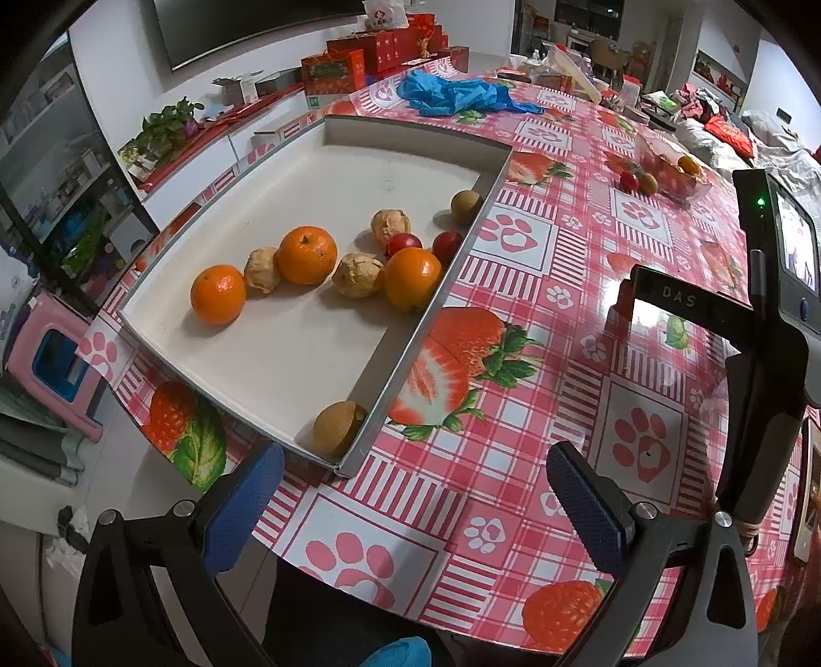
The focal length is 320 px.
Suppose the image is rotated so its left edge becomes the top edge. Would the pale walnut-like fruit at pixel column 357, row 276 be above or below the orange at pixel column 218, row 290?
Below

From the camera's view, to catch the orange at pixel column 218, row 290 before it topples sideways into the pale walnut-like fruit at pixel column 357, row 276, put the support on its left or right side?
Right

